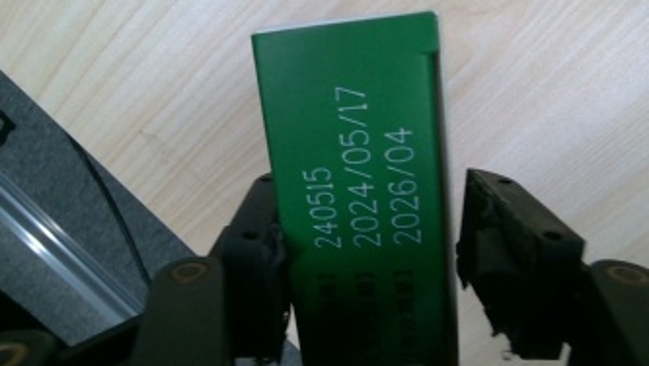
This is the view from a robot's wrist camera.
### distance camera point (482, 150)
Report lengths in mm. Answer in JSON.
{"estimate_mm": 202}

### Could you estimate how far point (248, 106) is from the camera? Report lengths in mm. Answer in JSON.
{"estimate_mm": 212}

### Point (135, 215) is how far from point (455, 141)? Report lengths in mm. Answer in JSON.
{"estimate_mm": 897}

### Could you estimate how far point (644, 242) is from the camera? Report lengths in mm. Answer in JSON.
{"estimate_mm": 203}

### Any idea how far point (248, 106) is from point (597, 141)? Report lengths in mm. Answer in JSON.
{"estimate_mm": 169}

